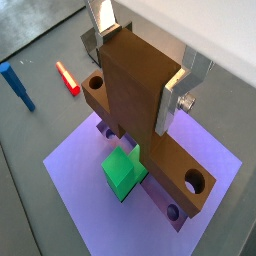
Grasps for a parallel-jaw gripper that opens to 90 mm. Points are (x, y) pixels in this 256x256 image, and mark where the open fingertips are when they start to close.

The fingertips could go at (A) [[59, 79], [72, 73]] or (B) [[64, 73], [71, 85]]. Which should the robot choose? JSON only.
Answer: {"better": "A", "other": "too_narrow"}

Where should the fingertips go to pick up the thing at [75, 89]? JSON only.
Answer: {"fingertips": [[60, 84], [74, 74]]}

